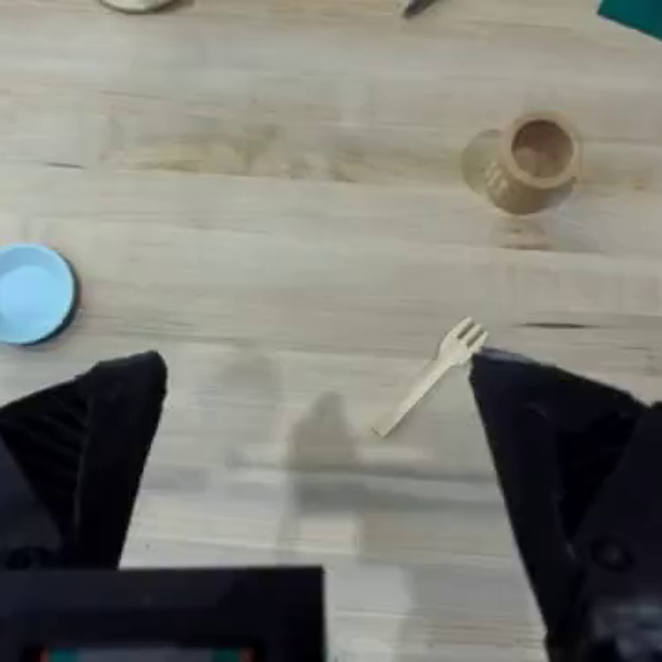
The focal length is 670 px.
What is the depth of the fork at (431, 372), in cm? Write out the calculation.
Actual size ≈ 11.3 cm
Edges: (374, 431), (479, 325)
Size in the image = √((479 - 374)² + (431 - 325)²) = 149 px
Depth = focal length × actual size / size in the image = 670 × 11.3 / 149 = 50.8 cm
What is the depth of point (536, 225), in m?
0.523
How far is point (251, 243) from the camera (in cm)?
52.6
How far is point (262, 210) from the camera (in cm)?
53.1
